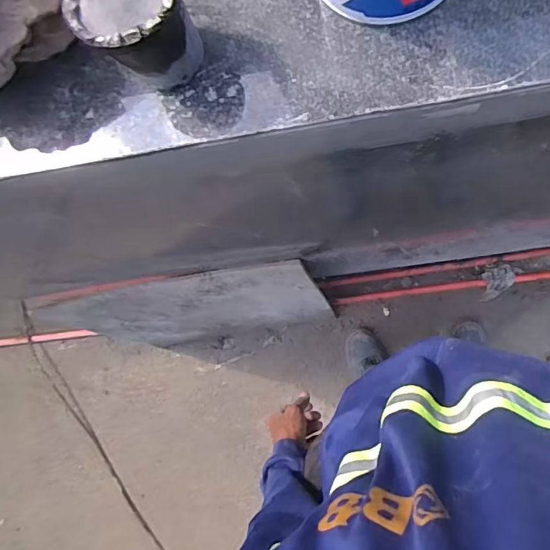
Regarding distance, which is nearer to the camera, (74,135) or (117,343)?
(74,135)

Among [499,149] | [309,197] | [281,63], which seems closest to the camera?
[281,63]

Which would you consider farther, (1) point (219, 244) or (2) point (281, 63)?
(1) point (219, 244)

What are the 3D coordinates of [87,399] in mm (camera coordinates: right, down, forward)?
(-602, 402, 1620)

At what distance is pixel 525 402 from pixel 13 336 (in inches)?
70.51

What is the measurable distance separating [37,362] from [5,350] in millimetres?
207

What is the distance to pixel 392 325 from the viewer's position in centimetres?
145.3

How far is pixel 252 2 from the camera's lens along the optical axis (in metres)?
0.330

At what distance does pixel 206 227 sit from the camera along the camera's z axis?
1575 millimetres

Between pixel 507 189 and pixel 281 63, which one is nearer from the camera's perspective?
pixel 281 63

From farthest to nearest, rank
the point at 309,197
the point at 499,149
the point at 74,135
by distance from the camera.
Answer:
1. the point at 309,197
2. the point at 499,149
3. the point at 74,135

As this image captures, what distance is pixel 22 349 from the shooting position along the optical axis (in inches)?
67.70

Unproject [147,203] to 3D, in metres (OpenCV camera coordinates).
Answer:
(-0.382, -0.216, 1.516)

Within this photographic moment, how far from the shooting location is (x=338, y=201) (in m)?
1.453

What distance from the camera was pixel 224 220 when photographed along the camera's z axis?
157.5cm

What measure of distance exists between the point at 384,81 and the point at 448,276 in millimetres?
1209

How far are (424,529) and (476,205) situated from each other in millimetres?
1288

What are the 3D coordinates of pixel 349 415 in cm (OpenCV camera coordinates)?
(8.6, 16.0, 54.9)

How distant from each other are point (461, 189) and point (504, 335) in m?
0.440

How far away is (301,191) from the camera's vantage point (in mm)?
1493

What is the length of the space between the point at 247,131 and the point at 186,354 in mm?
1300

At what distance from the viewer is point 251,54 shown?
32.8 centimetres

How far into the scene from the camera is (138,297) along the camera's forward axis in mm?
1090
